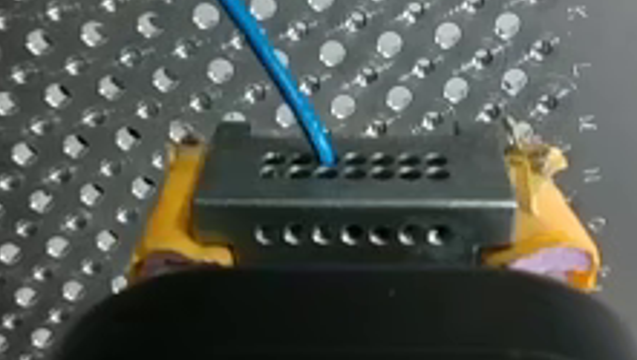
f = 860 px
1. does the camera sit more than 0.14 metres from point <229, 38>
yes
2. whether the connector located at <347, 182> is farther from the viewer than point <523, 303>
yes
3. Say which is more distant from the camera: point <203, 76> or point <278, 338>.
point <203, 76>
4. Tell me the distance from the viewpoint to point <183, 18>. Measure in m. Digits only.
0.295
5. Point <575, 7> is how far from the camera (m)? Digits only.
0.279
6. What depth would a depth sensor at the camera report for point <511, 70> (m)? Digits only.
0.291
